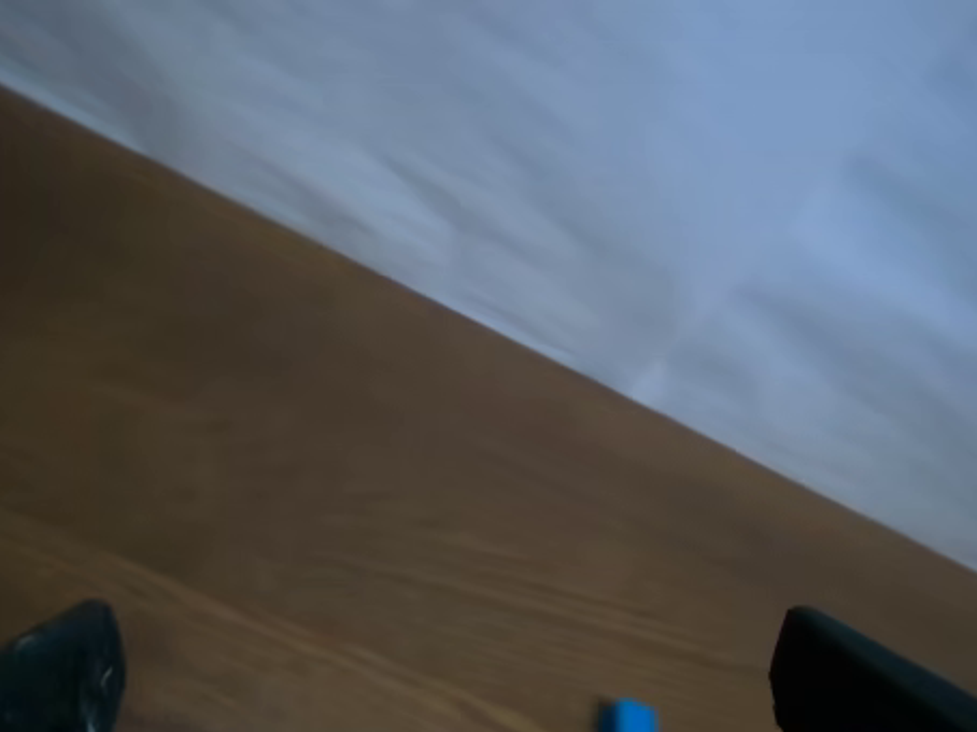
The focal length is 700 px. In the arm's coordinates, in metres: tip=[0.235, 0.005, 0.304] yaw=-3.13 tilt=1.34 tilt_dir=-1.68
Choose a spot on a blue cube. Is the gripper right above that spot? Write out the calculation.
Blue cube: at (627, 728)
Where the gripper would land: below the picture
Error right in the picture ≈ 0.257 m
Error up in the picture ≈ 0.145 m
Picture right, in the arm's axes = (cos(yaw), sin(yaw)) = (cos(-3.13), sin(-3.13)) = (-1.000, -0.012)
Picture up, in the arm's axes = (-sin(yaw), cos(yaw)) = (0.012, -1.000)
Move = error right * picture right + error up * picture up = 0.257 * (-1.000, -0.012) + 0.145 * (0.012, -1.000) = (-0.255, -0.148) m
Target = tip + move = (0.235, 0.005) + (-0.255, -0.148) = (-0.020, -0.143) m
Distance to move = sqrt((-0.255)^2 + (-0.148)^2) = 0.295 m
Lined up (within 0.02 m)? 0.295 >= 0.02, so no
